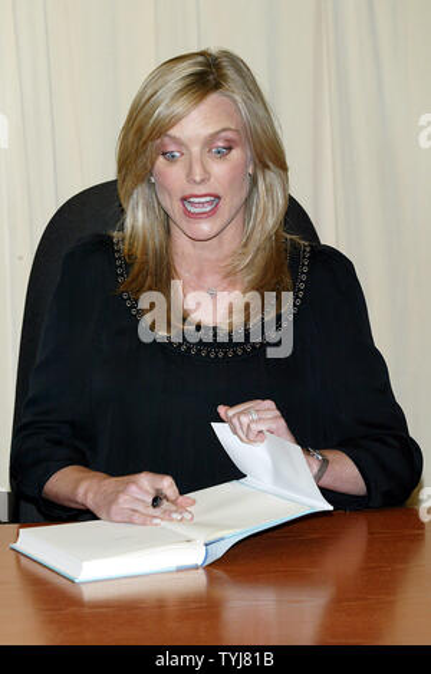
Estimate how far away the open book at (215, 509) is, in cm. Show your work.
Edges: (38, 563), (300, 448)
Physical size ≈ 30.4 cm
Size in the image = sqrt((300 - 38)^2 + (563 - 448)^2) = 286 px
Focal length ≈ 1470 px
Distance from the camera = focal length * physical size / size in the image = 1470 * 30.4 / 286 = 156.3 cm
